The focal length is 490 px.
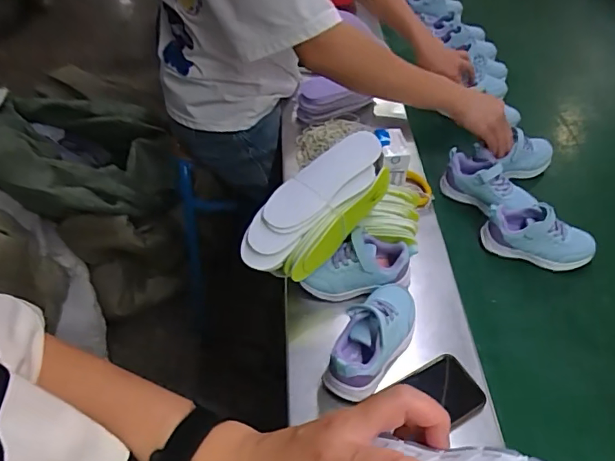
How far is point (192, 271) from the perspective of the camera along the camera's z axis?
57.31 inches

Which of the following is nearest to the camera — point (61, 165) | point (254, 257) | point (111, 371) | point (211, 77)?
point (111, 371)

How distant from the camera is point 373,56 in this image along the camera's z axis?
70.8 cm

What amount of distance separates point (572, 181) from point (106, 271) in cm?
116.3

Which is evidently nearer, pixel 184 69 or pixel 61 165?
pixel 184 69

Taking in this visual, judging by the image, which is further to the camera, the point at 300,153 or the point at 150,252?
the point at 150,252

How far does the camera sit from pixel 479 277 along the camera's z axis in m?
0.71

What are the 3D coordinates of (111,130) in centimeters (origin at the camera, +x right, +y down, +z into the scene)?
(-57.1, -29.0, 154.5)

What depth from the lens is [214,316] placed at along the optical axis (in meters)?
1.46

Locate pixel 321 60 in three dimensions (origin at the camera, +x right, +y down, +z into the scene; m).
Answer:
(0.023, -0.239, 0.712)

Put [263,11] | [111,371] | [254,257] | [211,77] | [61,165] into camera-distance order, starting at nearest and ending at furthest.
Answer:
[111,371]
[254,257]
[263,11]
[211,77]
[61,165]

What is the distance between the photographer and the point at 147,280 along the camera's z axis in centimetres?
140.1

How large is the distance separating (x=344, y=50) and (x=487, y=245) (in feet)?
1.18

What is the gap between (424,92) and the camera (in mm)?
736

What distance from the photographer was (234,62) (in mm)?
860

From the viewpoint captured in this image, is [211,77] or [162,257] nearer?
[211,77]

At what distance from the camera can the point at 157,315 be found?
142.1 centimetres

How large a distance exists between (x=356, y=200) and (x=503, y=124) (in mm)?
396

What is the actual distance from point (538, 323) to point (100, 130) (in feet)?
4.47

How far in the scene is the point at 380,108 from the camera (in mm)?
1023

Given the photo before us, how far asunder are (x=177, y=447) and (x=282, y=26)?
56.0 cm

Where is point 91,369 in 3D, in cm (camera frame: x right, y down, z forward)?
(-15.2, 10.0, 36.0)

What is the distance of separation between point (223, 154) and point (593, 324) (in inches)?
27.02
